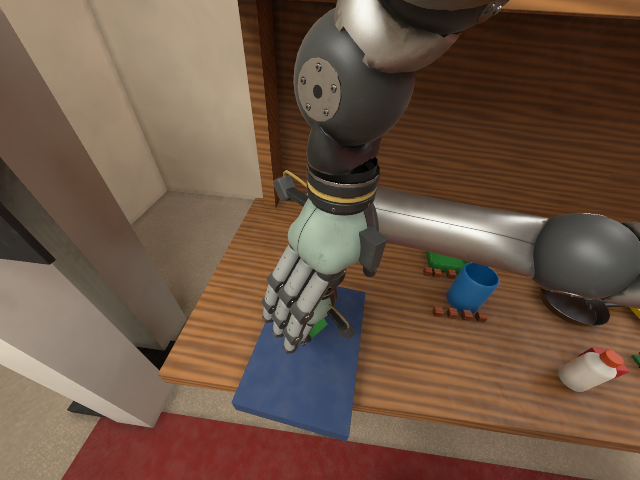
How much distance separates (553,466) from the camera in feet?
3.74

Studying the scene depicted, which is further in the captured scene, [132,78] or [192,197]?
[192,197]

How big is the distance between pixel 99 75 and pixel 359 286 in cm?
234.5

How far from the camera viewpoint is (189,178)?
2491 mm

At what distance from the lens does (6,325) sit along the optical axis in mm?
590

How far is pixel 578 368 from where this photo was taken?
575mm

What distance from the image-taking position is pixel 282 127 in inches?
39.20

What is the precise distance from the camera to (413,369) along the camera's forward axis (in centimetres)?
62.1

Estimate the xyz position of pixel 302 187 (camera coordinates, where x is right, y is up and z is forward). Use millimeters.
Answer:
(-80, 241, 1167)

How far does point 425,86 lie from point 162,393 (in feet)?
5.58

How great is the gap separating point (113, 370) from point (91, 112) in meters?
1.81

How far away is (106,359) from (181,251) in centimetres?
123.1

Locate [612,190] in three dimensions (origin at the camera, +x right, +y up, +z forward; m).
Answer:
(1.160, 0.196, 1.008)

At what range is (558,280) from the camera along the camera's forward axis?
0.915 ft

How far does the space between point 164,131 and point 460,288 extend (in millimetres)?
2522

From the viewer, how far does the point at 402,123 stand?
934 millimetres

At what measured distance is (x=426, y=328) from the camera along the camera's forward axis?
70.2 cm

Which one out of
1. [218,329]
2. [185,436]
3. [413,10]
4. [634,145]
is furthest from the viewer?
[185,436]

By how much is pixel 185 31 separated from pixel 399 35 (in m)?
2.25

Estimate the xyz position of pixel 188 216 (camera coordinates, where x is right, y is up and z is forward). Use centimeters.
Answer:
(-120.6, 21.5, 233.2)

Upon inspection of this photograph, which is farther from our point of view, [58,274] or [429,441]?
[429,441]

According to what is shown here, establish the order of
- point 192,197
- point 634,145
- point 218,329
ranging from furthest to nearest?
point 192,197 → point 634,145 → point 218,329

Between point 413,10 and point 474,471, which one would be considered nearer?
point 413,10
